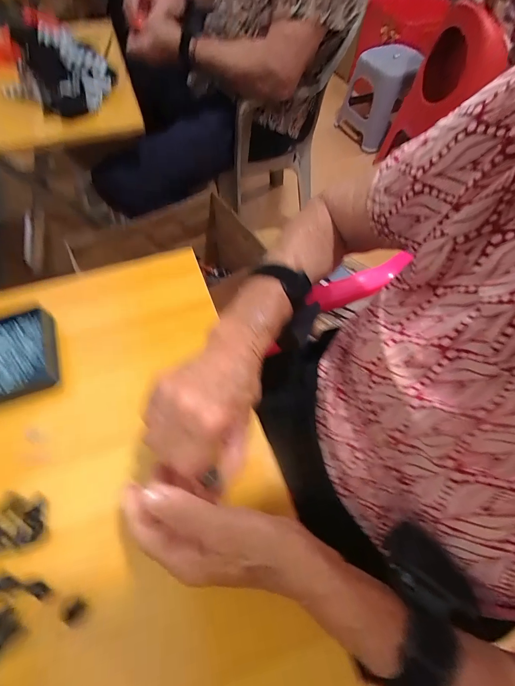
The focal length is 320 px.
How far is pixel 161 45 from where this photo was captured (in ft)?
2.44

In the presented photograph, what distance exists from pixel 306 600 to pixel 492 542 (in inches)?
5.25

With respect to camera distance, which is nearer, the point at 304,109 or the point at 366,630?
the point at 366,630

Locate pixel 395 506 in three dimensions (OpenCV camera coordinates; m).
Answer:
(0.124, 0.147, 0.289)

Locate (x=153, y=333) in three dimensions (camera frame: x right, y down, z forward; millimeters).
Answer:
(-131, -12, 406)

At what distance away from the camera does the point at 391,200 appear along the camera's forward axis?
285mm

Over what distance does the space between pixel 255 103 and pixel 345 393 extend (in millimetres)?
739

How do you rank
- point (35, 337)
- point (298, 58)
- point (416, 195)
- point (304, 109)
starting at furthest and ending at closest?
point (304, 109) > point (298, 58) > point (35, 337) > point (416, 195)

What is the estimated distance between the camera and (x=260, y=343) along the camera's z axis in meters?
0.30

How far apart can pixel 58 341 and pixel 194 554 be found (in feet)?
0.98

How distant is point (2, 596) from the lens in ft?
0.89

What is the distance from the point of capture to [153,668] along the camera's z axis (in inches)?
10.02

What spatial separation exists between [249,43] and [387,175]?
64.4cm

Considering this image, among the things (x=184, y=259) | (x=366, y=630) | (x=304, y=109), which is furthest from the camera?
(x=304, y=109)

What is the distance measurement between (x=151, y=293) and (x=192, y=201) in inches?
21.65

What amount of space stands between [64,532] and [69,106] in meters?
0.81

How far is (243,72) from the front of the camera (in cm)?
71.7

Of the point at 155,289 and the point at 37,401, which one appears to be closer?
the point at 37,401

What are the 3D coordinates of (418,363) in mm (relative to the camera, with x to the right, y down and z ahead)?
(129, 17, 259)

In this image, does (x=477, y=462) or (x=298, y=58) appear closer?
(x=477, y=462)

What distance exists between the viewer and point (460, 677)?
0.639 feet

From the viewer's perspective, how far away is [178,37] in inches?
28.61

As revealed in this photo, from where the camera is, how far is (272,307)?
312 mm
